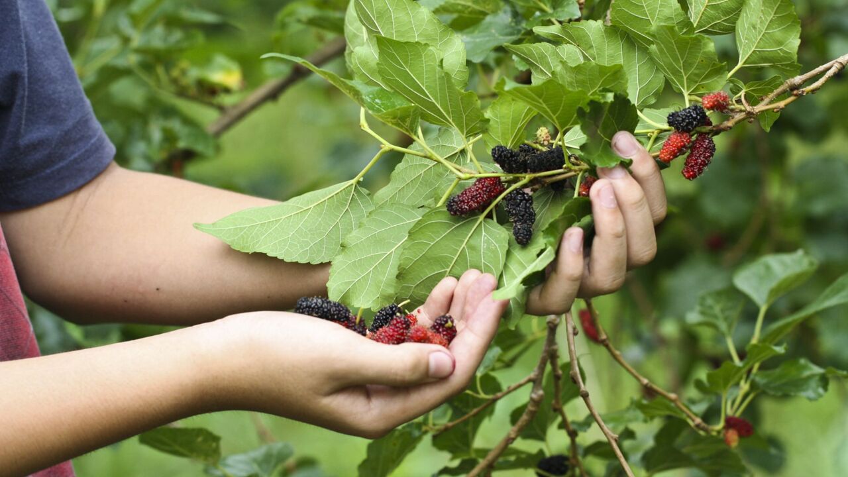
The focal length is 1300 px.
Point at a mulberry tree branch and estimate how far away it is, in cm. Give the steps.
Location: (640, 377)
Edges: (586, 307), (708, 430)
Size in the image = √((708 − 586)² + (430 − 307)²) = 173 px
Physical size ≈ 9.0 cm
Depth = focal length × physical size ÷ size in the image = 1300 × 9.0 ÷ 173 = 67.6 cm
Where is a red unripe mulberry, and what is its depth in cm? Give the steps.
Location: (476, 196)
Edges: (448, 211), (502, 183)
Size in the image = √((502 − 448)² + (211 − 183)²) = 61 px
Physical size ≈ 2.8 cm
Depth = focal length × physical size ÷ size in the image = 1300 × 2.8 ÷ 61 = 59.7 cm
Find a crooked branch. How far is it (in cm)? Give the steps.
Location: (527, 410)
Edges: (481, 474), (556, 323)
Size in the image = √((556 − 481)² + (474 − 323)²) = 169 px
Physical size ≈ 8.6 cm
Depth = focal length × physical size ÷ size in the image = 1300 × 8.6 ÷ 169 = 66.2 cm
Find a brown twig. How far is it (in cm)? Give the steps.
Location: (586, 396)
Edges: (566, 313), (629, 476)
Size in the image = √((629 − 566)² + (476 − 313)²) = 175 px
Physical size ≈ 8.5 cm
Depth = focal length × physical size ÷ size in the image = 1300 × 8.5 ÷ 175 = 63.1 cm
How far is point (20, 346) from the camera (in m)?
0.655
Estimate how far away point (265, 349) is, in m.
0.561
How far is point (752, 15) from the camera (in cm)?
56.7
